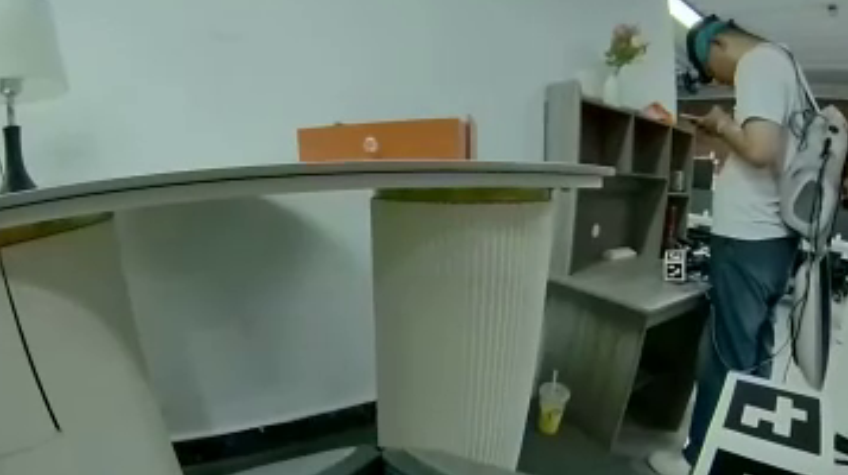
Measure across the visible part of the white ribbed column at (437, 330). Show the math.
Physical size ≈ 24.6 cm
Endpoints: (376, 330), (540, 330)
Size in pixels = 540 − 376 = 164 px
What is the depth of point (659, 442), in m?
1.16
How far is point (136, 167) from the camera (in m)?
0.68
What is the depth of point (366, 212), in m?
0.89
